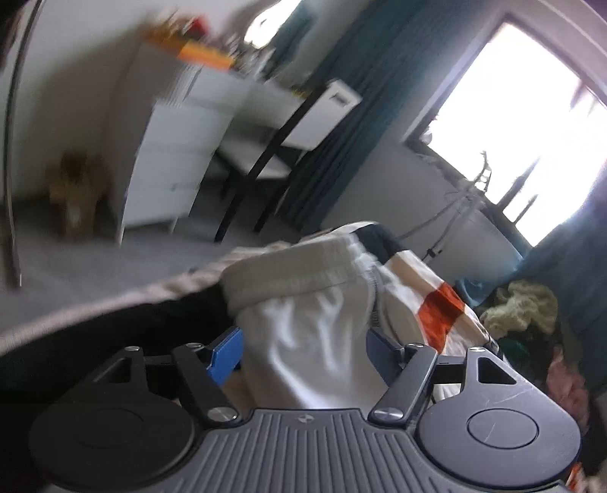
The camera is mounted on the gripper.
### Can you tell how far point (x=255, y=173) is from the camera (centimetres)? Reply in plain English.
The range from the camera to point (x=255, y=173) is 128.0 centimetres.

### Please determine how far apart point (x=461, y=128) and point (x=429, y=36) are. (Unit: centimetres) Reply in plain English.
The estimated distance from point (x=429, y=36) to point (x=461, y=128) is 69.5 centimetres.

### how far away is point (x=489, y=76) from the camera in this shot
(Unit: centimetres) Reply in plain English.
The camera is separated from point (x=489, y=76) by 134.0 centimetres.

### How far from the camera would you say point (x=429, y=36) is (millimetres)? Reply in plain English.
From where the picture was taken, point (x=429, y=36) is about 1310 millimetres away.

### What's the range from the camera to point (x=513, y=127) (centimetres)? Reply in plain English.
The distance from the camera to point (x=513, y=127) is 137.0 centimetres.

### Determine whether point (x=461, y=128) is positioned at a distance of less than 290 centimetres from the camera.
Yes

